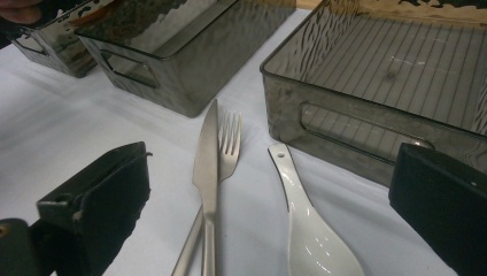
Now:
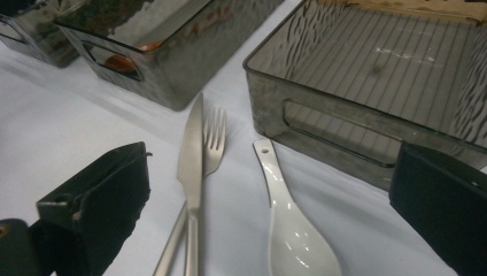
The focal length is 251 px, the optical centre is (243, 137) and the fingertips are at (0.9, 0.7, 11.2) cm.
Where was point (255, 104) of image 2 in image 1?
[271, 107]
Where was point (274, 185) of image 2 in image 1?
[292, 190]
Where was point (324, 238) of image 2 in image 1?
[345, 243]
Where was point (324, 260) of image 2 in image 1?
[346, 265]
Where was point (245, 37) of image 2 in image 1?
[257, 46]
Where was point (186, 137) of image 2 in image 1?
[201, 142]
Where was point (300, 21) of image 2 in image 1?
[313, 28]
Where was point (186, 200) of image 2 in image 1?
[202, 205]
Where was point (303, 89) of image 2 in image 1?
[321, 90]
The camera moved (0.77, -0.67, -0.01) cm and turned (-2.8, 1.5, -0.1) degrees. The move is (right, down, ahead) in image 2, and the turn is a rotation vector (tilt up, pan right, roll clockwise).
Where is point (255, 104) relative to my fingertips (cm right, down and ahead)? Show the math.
Same point in image 1: (271, 107)
Lens distortion: small
With the camera's turn undone = (271, 107) rotated by (2.8, -1.5, 0.1) degrees = (265, 95)
Disparity in x = 265 - 255 = 10 px
Pixels from centre = 265 - 243 = 22 px
Depth = (focal length * move right - pixels from centre * move ahead) / disparity = (251 * 0.77 - 22 * (-0.01)) / 10 = (193.27 - (-0.22)) / 10 = 193.49 / 10 = 19.3 cm
Right of the camera = (x - centre x) * depth / focal length = (255 - 243) * 19.3 / 251 = 0.9 cm
Down from the camera = (y - centre y) * depth / focal length = (104 - 137) * 19.3 / 251 = -2.5 cm
Offset = (right, down, depth) - fingertips = (0.9, -2.5, 19.3) - (0.9, 0.7, 11.2) = (0.0, -3.2, 8.1) cm
Between the fingers? no
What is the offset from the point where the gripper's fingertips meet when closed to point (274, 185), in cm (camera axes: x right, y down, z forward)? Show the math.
Same point in image 1: (292, 190)
Lens distortion: small, but the parallax is too slight for a reliable depth
Depth by eye ≈ 19.1 cm
Right of the camera = (x - centre x) * depth / focal length = (274 - 243) * 19.1 / 251 = 2.4 cm
Down from the camera = (y - centre y) * depth / focal length = (185 - 137) * 19.1 / 251 = 3.7 cm
Offset = (right, down, depth) - fingertips = (2.4, 3.7, 19.1) - (0.9, 0.7, 11.2) = (1.5, 3.0, 7.9) cm
Between the fingers? no
